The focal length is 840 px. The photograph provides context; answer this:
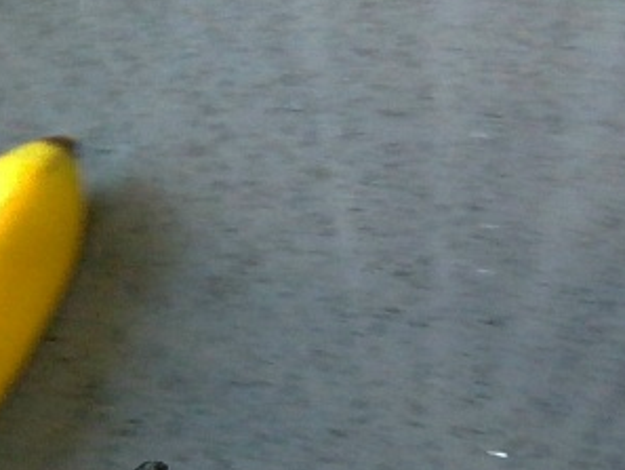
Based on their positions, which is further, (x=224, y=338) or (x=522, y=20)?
(x=522, y=20)

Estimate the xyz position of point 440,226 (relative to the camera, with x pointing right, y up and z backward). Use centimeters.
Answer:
(4.2, 0.3, -26.9)

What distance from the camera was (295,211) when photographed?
27.9 cm

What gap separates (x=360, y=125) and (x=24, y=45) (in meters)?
0.129

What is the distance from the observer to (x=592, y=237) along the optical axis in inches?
10.20

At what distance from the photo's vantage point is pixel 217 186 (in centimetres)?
28.8

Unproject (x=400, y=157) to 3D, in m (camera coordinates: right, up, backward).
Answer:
(0.030, 0.026, -0.284)

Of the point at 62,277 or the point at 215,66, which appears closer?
the point at 62,277

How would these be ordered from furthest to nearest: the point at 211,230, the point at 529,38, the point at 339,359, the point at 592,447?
the point at 529,38 → the point at 211,230 → the point at 339,359 → the point at 592,447

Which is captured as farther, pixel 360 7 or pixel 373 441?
pixel 360 7

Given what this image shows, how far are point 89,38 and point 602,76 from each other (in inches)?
7.34

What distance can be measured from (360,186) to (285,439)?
0.287 ft

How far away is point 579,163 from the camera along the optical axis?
0.896 feet

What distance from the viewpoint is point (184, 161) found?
0.968 ft

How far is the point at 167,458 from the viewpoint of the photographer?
0.244 metres

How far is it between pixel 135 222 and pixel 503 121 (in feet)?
0.417

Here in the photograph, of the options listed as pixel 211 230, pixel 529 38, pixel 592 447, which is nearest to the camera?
pixel 592 447

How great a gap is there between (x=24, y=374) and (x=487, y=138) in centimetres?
16.4

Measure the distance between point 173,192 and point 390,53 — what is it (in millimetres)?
91

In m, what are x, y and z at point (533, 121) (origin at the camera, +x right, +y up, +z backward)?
(0.076, 0.039, -0.284)

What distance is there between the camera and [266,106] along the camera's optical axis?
302 millimetres

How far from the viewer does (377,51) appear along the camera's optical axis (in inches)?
12.11

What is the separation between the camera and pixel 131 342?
26.4 centimetres
